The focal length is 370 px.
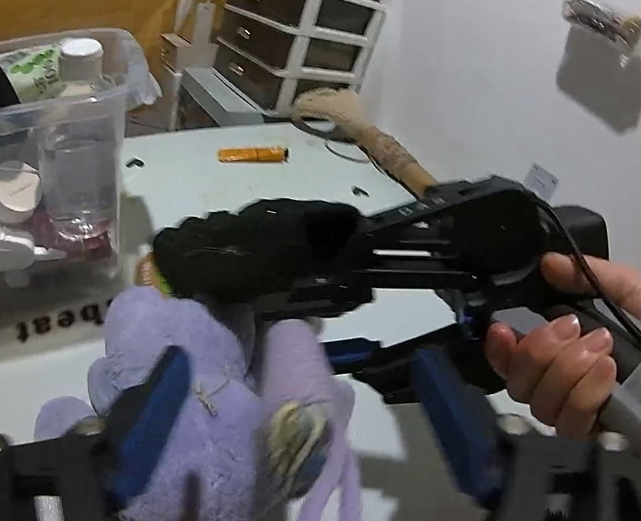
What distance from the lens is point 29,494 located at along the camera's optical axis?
5.4 cm

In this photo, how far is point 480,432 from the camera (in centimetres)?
7.5

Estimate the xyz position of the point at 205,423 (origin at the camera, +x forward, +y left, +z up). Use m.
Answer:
(0.172, 0.058, -0.085)

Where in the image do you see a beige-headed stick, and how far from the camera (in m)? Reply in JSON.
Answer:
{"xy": [382, 144], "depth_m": 0.640}

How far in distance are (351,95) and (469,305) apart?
0.601 m

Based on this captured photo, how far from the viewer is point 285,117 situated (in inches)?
28.49

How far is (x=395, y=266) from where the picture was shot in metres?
0.170

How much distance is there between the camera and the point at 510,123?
1.748ft

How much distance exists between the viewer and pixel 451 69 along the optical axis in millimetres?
589

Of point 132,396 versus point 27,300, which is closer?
point 132,396

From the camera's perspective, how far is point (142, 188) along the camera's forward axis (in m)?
0.446

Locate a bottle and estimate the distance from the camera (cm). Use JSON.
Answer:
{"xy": [79, 144], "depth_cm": 20.9}

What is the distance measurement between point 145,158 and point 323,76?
40.7 centimetres

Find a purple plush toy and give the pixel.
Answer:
[196, 384]

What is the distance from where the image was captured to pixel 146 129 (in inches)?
36.65

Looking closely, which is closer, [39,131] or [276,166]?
[39,131]

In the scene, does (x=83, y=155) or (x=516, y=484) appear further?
(x=83, y=155)

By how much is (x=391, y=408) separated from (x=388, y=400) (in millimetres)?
126

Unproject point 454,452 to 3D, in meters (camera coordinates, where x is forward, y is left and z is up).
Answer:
(0.079, -0.034, -0.047)

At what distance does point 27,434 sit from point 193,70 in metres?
0.902
